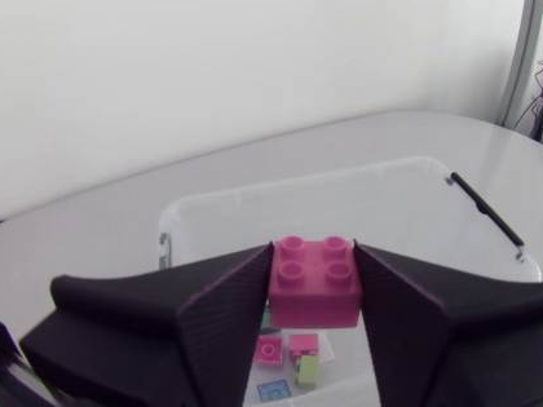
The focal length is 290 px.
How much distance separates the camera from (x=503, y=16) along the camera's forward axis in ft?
2.243

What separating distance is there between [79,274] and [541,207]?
886 mm

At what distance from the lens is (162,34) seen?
1.467 feet

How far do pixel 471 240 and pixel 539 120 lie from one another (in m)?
1.307

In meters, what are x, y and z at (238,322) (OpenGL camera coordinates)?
(-0.009, -0.032, -0.073)

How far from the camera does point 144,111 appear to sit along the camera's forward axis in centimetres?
53.1

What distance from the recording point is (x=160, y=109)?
54.2 centimetres

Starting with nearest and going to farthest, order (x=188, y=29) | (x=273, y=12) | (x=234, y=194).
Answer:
(x=234, y=194), (x=188, y=29), (x=273, y=12)

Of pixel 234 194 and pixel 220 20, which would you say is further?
pixel 220 20

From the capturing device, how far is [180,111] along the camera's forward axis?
563 mm

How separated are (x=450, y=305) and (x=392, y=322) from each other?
0.026m

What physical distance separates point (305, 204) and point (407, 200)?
12.1 cm

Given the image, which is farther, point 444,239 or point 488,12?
point 488,12

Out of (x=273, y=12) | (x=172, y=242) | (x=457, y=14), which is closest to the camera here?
(x=172, y=242)

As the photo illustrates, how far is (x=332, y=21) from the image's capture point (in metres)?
0.547

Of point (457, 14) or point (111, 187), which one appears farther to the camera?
point (457, 14)

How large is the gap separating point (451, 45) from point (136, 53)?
89.4cm

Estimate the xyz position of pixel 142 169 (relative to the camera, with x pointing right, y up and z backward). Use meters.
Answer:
(-0.289, 0.068, -0.609)

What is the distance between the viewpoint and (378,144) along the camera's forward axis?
2.065 ft

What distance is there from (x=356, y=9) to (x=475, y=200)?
1.794 ft

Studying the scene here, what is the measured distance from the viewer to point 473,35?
2.300ft

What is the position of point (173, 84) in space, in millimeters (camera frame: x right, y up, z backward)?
(-198, 226, -521)

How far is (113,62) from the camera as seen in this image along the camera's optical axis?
44.3cm
